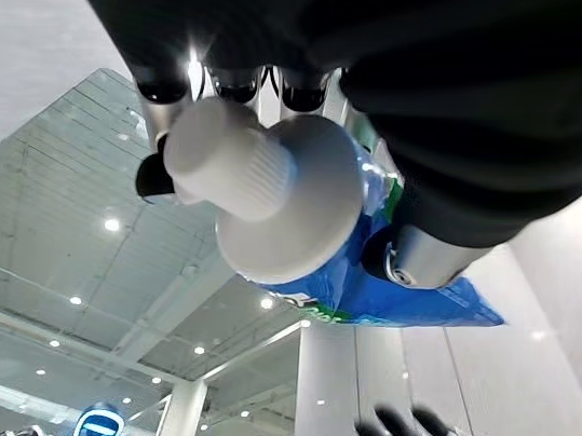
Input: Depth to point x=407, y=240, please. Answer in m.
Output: 0.092 m
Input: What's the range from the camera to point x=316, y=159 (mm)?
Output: 100 mm
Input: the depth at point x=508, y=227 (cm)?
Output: 6.9 cm
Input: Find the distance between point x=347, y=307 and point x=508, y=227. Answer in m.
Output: 0.076 m
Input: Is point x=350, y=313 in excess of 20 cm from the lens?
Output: no
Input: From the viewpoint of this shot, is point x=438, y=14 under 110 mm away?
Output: yes
